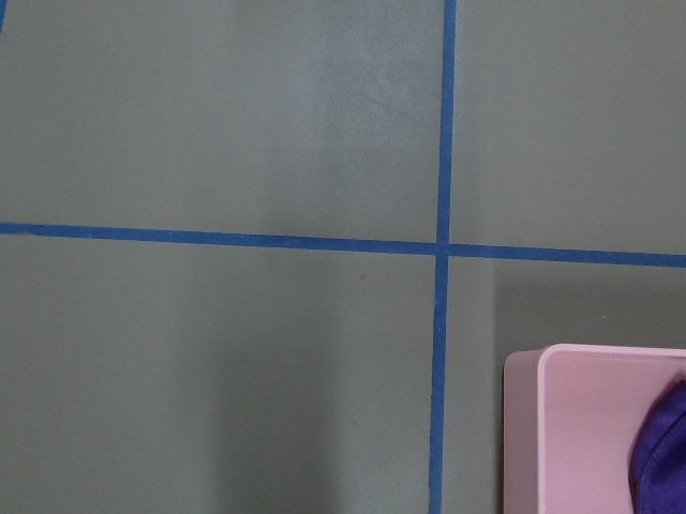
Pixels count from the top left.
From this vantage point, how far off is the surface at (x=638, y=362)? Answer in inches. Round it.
approx. 15 inches
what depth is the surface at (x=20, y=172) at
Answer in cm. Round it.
approx. 42 centimeters
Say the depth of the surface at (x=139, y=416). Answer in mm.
approx. 387 millimeters
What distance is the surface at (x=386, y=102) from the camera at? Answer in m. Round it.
approx. 0.42 meters
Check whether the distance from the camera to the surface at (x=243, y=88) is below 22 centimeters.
nope
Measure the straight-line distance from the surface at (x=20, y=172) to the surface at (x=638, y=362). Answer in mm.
approx. 526 millimeters
